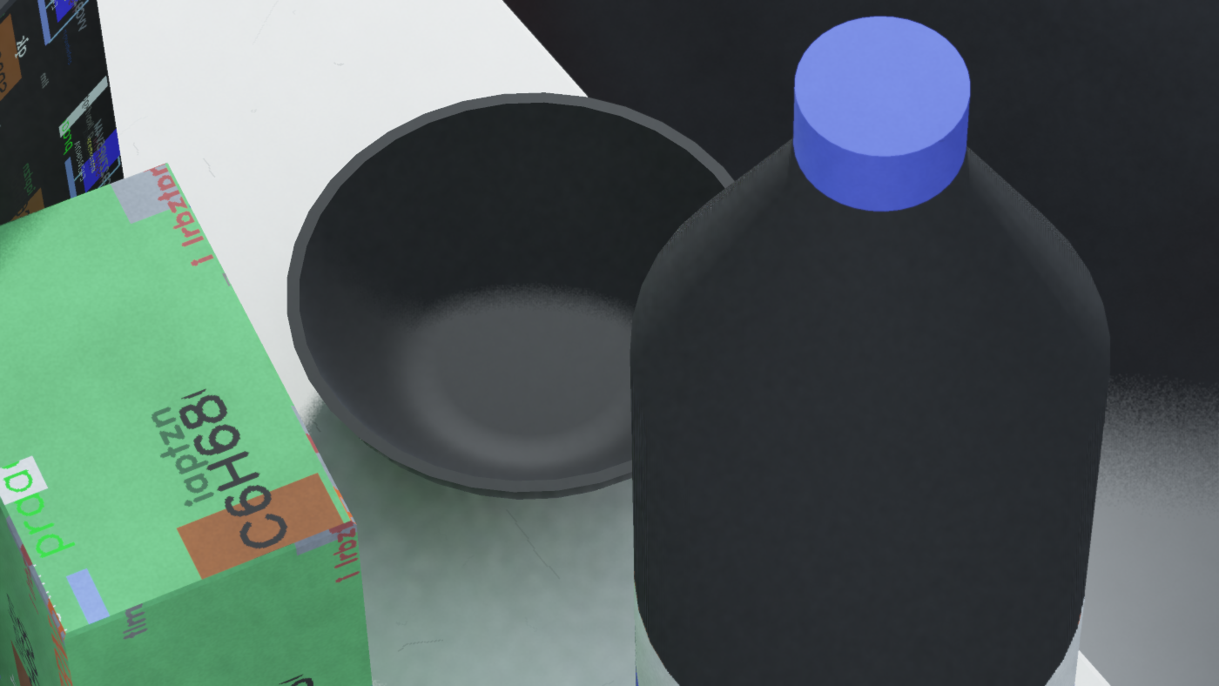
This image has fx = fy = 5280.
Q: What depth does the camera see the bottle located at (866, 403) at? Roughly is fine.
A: 3 ft
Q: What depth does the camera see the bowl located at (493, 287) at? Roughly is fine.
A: 4 ft
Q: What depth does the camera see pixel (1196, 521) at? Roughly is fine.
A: 7 ft
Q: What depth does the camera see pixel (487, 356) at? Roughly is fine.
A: 4 ft
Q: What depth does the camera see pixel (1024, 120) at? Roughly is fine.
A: 7 ft
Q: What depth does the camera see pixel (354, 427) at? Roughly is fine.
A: 4 ft
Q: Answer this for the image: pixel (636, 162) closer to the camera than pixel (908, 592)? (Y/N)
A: N
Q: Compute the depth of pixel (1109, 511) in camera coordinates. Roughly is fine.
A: 7 ft
